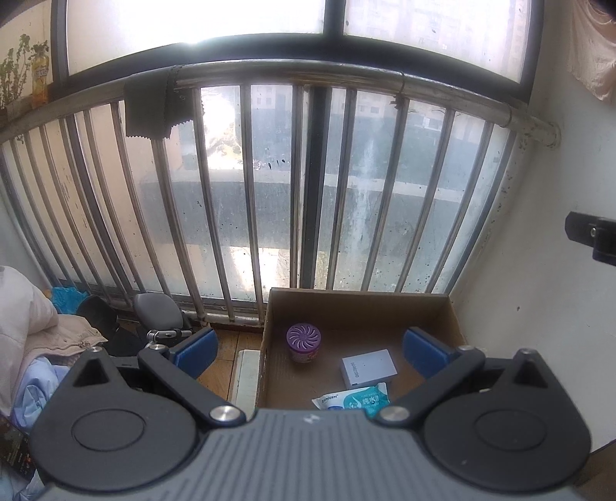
[INFO] line length the dark cloth near x=155, y=105 to the spot at x=361, y=229: 61.6 cm.
[INFO] depth of the spot at x=313, y=170: 65.7 cm.
[INFO] farther item, the dark cloth near x=155, y=105 vs the spot at x=361, y=229: The spot at x=361, y=229.
